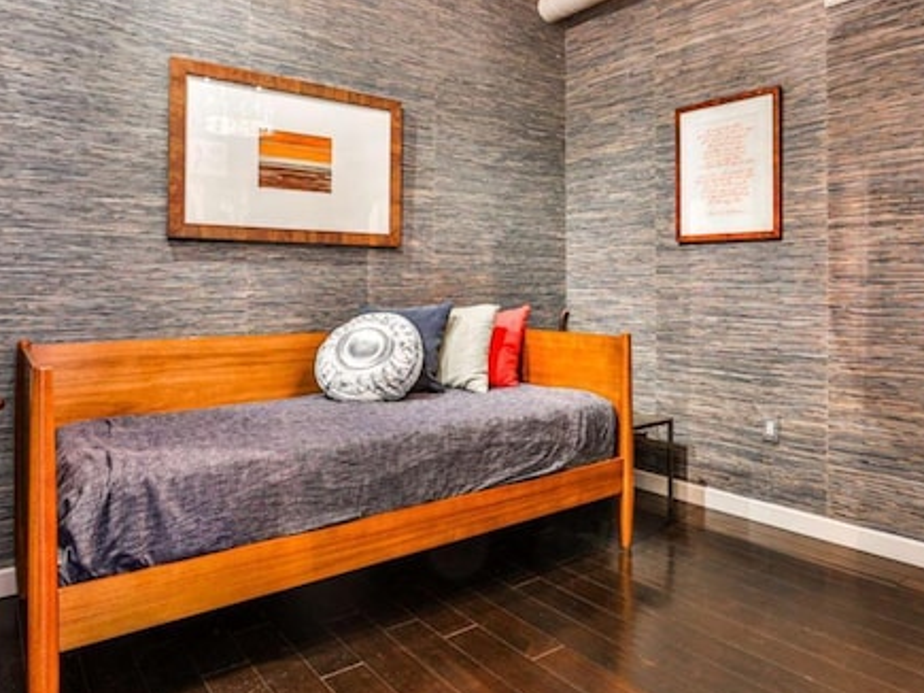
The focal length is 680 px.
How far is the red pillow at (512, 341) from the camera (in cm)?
306.6
